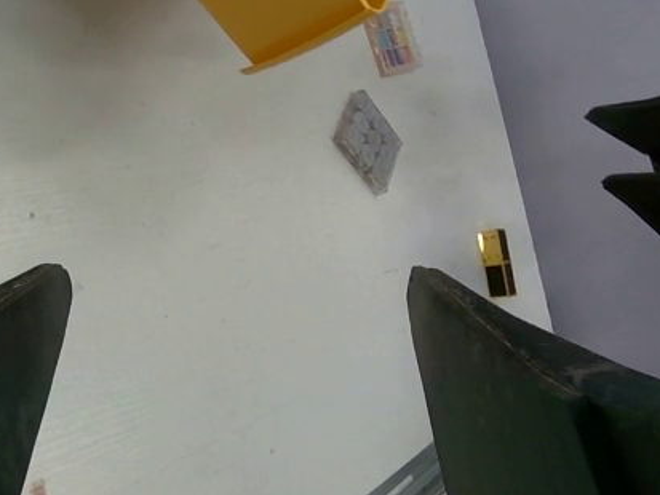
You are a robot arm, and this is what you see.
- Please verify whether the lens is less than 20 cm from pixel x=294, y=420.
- no
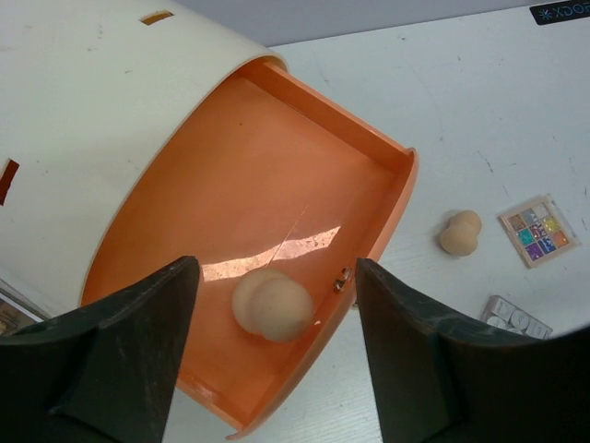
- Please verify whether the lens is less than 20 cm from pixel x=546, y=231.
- no
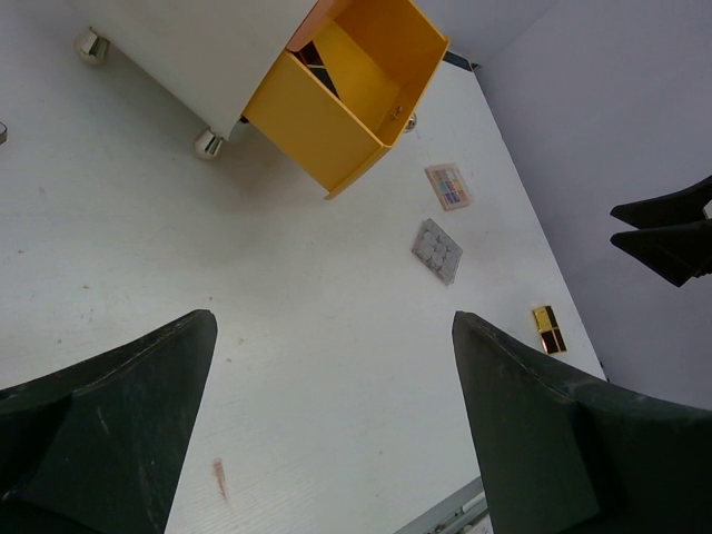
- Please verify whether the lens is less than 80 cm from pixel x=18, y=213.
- yes
